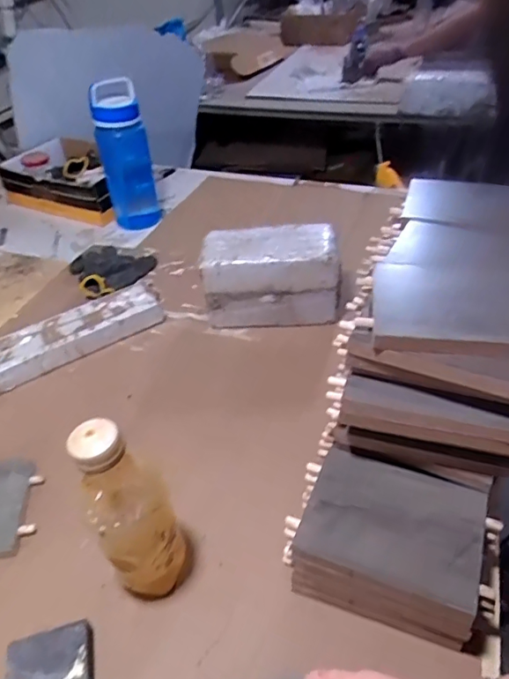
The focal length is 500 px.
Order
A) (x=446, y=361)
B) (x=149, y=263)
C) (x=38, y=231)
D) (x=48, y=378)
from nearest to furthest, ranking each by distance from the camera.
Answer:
(x=446, y=361)
(x=48, y=378)
(x=149, y=263)
(x=38, y=231)

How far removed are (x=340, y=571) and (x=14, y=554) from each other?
340 mm

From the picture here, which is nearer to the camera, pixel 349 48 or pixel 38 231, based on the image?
pixel 38 231

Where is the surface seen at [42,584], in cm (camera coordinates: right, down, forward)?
(-21.6, 24.9, 51.1)

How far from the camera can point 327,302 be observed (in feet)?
2.52

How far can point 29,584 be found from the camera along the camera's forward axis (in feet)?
1.68

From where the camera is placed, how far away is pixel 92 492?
0.39m

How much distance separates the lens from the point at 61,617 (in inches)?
19.24

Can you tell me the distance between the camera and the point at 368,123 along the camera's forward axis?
71.74 inches

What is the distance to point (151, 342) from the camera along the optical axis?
783 millimetres

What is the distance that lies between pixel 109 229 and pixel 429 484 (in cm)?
91.0

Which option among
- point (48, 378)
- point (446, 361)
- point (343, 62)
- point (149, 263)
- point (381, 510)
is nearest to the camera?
point (446, 361)

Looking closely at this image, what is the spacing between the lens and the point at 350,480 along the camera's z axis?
484 millimetres

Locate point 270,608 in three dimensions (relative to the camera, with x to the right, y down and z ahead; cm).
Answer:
(1.6, 27.0, 50.5)

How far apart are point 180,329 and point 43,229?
601 mm

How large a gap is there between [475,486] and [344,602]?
163 mm

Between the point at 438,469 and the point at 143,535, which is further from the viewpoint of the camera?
the point at 438,469

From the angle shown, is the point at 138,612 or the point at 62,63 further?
the point at 62,63

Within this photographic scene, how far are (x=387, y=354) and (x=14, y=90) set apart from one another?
1.52 meters

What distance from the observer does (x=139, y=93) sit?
1.70m

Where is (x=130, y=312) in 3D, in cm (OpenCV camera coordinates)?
(-19.5, -4.2, 78.8)

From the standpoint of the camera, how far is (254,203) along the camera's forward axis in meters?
1.42

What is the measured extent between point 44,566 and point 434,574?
386mm
